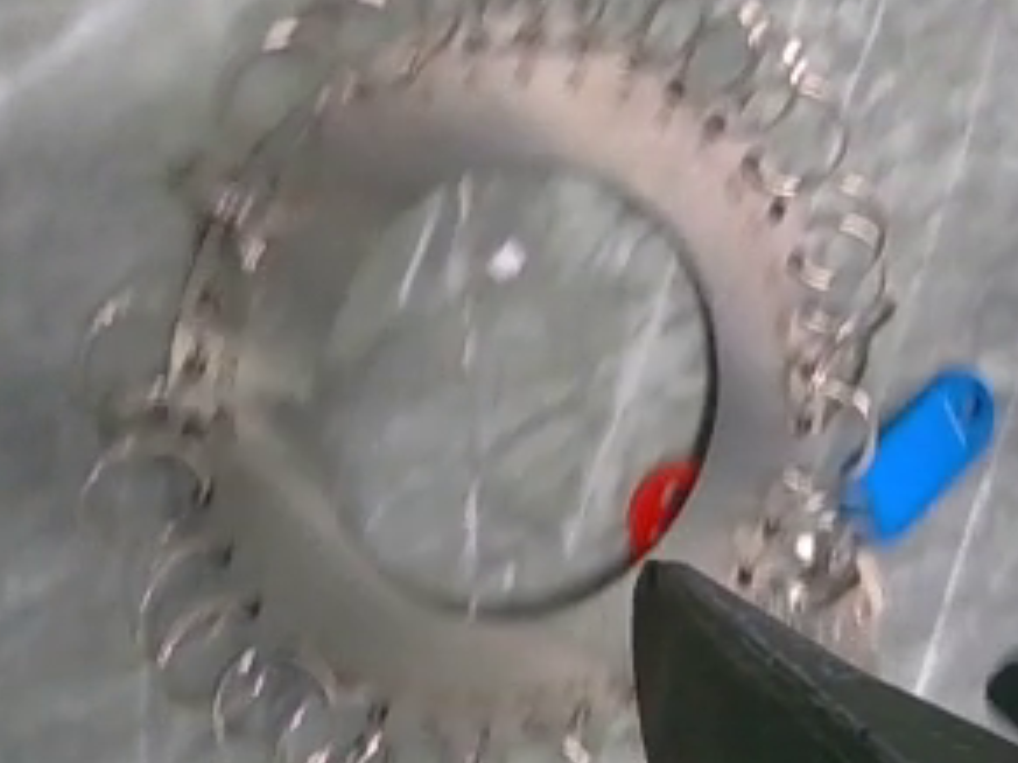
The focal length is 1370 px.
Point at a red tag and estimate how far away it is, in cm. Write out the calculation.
Pixel: (666, 484)
Edges: (630, 547), (680, 463)
Apparent span = sqrt((680 - 630)^2 + (547 - 463)^2) = 98 px
True span: about 2.0 cm
Distance = focal length * true span / apparent span = 1370 * 2.0 / 98 = 28.0 cm
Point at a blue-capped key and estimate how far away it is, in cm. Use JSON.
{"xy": [932, 442], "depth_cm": 30.1}
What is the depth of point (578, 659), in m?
0.278
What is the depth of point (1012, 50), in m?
0.295
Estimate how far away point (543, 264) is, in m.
0.259
